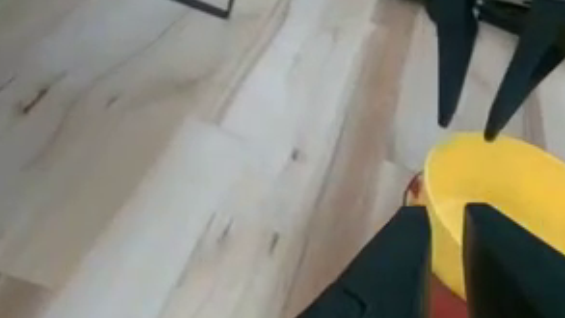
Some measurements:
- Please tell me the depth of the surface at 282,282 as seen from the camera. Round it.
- about 34 cm
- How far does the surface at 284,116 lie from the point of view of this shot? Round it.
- about 44 cm
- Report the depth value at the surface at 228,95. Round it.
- about 45 cm
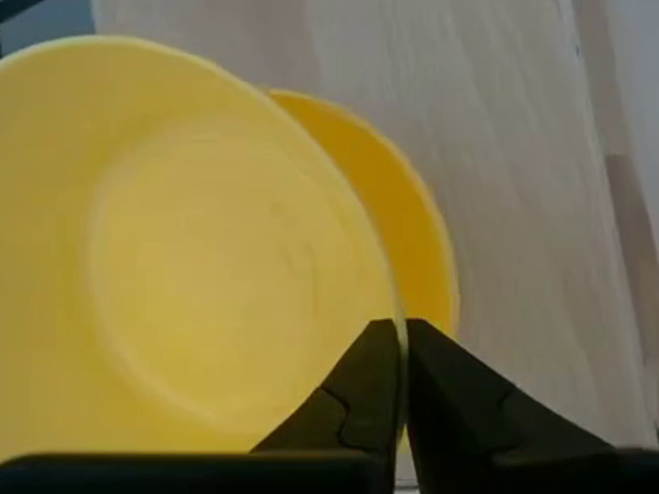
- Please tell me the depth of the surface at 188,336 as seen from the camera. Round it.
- about 15 cm
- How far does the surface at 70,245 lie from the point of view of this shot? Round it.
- about 15 cm
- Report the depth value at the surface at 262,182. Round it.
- about 14 cm
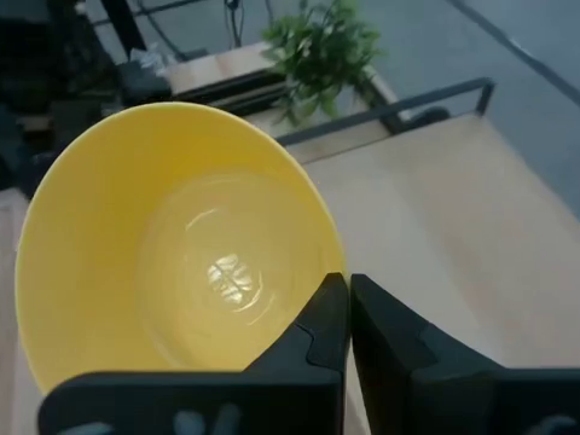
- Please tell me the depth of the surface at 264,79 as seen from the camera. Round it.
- about 61 cm
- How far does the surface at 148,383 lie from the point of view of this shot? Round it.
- about 4 cm
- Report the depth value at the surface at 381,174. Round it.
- about 31 cm
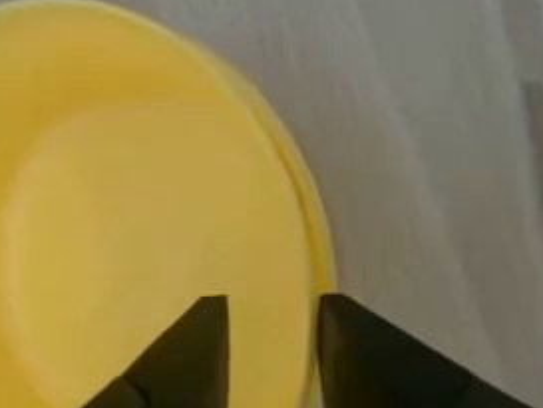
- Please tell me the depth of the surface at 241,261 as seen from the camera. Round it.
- about 16 cm
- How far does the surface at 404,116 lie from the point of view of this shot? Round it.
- about 16 cm
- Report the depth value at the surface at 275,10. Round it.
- about 17 cm
